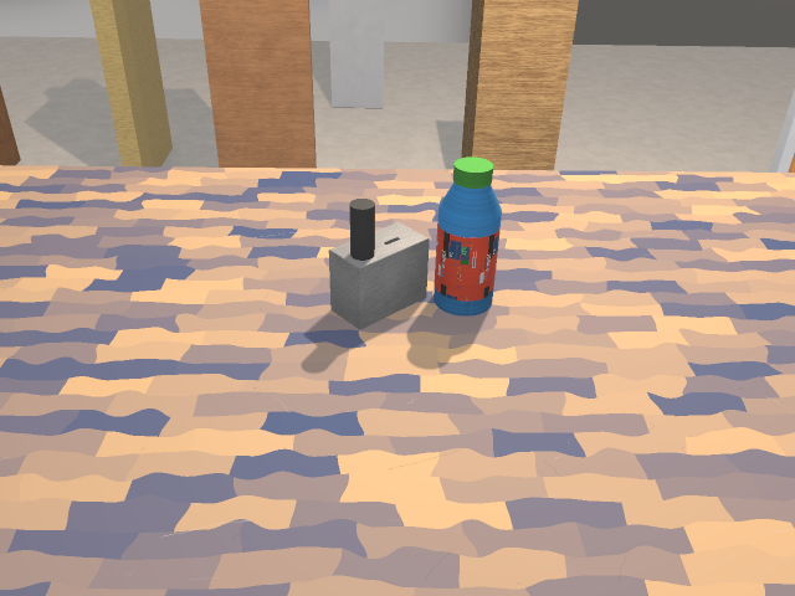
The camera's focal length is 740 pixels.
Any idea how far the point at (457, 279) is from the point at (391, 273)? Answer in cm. 5.3 cm
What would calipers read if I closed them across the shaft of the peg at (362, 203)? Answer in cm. 1.9 cm
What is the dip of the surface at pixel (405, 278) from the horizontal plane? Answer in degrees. 90 degrees
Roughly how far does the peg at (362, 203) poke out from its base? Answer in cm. 4.4 cm
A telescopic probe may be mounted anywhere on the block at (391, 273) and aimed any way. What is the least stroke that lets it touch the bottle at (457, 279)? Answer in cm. 0.6 cm
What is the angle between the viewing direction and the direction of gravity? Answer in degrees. 57 degrees
